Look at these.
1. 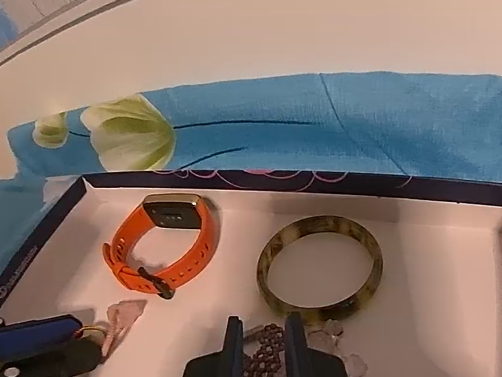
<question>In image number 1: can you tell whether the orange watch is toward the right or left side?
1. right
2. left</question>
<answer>2. left</answer>
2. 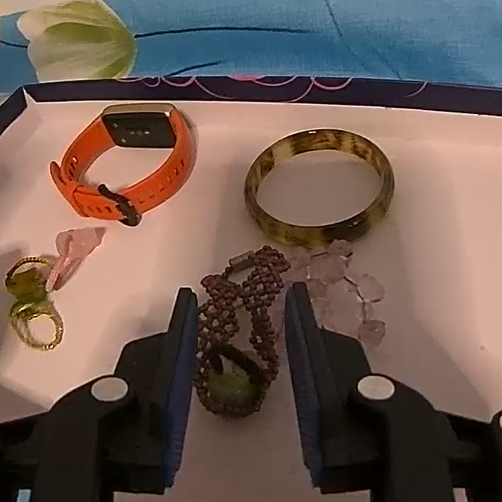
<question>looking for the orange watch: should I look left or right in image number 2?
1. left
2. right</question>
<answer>1. left</answer>
